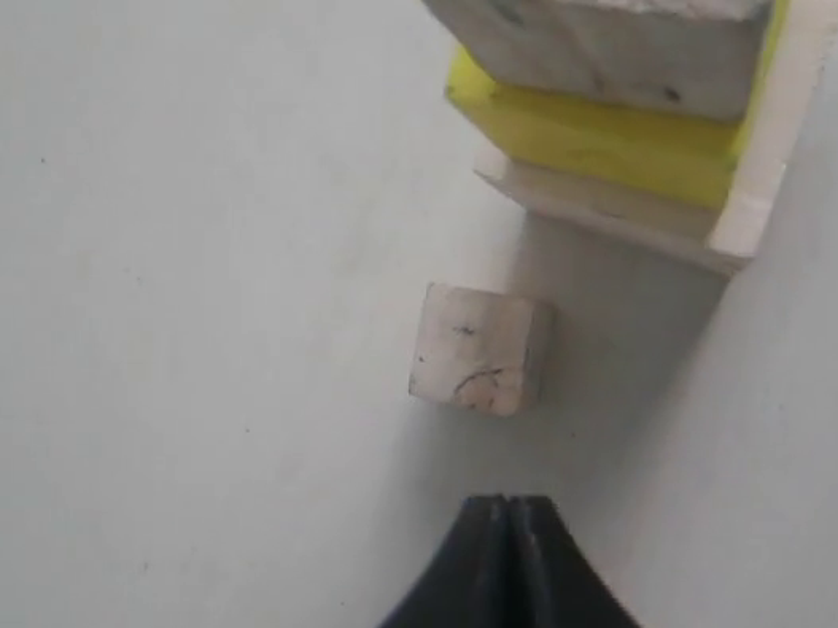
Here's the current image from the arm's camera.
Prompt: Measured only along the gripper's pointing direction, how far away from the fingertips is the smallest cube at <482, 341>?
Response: The forward distance from the fingertips along the approach axis to the smallest cube at <482, 341> is 143 mm.

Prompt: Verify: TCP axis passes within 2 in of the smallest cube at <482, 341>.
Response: yes

